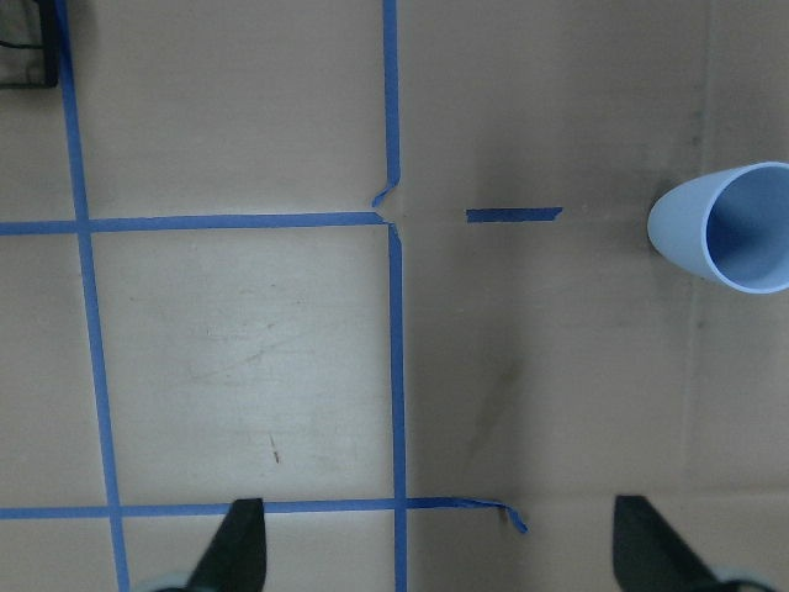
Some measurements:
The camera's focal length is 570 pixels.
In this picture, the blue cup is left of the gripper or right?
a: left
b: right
b
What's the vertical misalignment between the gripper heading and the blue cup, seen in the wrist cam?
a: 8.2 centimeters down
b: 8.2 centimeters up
b
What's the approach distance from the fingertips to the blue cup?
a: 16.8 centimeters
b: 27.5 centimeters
b
